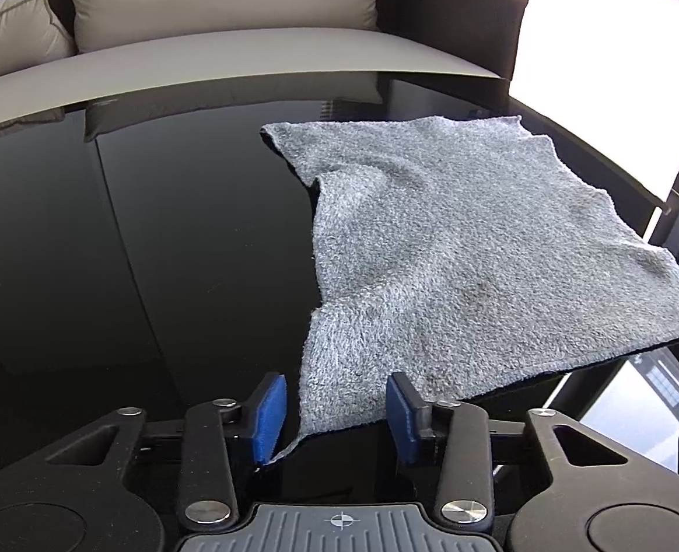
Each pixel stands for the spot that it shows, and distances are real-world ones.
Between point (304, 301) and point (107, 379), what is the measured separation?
103mm

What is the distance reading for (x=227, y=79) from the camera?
20.66 inches

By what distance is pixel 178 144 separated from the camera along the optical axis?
0.36 metres

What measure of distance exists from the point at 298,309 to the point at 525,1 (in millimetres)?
883

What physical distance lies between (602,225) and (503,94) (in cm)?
33.9

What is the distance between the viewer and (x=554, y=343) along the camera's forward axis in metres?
0.20

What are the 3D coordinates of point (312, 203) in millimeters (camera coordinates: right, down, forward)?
(-18, -47, 286)

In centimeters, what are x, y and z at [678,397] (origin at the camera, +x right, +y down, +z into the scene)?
(17.7, 6.3, 17.0)

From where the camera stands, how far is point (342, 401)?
6.71 inches

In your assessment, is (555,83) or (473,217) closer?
(473,217)

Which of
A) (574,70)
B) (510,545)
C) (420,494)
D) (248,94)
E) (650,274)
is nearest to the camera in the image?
(510,545)

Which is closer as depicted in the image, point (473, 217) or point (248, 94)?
point (473, 217)

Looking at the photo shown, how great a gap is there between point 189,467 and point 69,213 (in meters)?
0.28

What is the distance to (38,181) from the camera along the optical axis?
12.42 inches

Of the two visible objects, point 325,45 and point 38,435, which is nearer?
point 38,435

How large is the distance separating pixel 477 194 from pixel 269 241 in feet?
0.51

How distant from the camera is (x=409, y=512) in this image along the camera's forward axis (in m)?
0.06

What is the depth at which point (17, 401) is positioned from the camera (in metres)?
0.16

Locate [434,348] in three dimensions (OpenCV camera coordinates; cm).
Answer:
(4.3, 3.3, 19.4)

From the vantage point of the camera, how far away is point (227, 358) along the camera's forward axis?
18.8cm

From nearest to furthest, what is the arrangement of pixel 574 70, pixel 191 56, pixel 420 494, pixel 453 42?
pixel 420 494 → pixel 191 56 → pixel 453 42 → pixel 574 70

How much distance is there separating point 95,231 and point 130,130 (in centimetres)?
18.6

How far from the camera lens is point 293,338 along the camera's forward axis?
0.20 meters
